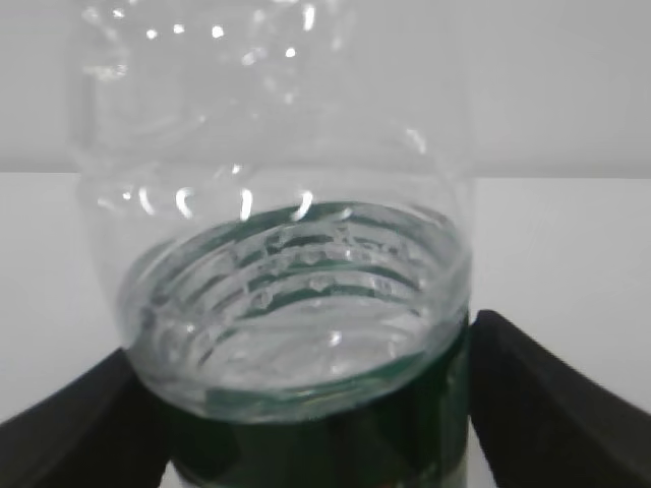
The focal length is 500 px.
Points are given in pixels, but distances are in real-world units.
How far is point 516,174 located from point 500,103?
5.1 centimetres

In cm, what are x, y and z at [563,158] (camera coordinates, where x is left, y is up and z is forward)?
(-14.9, 4.3, 31.8)

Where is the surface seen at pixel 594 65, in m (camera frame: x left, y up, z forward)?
(-0.152, 0.091, 0.286)

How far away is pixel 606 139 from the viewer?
30.8 centimetres

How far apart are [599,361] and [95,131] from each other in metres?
0.338

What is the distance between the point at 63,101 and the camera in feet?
1.156

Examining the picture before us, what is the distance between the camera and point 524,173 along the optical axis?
0.328 metres

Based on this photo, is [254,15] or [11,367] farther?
[254,15]

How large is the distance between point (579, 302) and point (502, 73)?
152mm

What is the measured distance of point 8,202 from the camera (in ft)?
1.079

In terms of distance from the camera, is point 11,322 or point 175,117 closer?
point 11,322

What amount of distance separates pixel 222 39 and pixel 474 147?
173mm

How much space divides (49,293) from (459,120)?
246 millimetres

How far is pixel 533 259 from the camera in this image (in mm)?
233

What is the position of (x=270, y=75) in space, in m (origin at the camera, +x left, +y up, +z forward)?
(0.037, 0.095, 0.317)

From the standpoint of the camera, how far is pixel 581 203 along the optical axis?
0.900 feet

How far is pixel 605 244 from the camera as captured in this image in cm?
23.8

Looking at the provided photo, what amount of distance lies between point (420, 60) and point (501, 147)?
0.077m

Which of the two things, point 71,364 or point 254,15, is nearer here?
point 71,364

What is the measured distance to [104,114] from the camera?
350 millimetres

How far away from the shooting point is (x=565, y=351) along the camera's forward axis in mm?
182
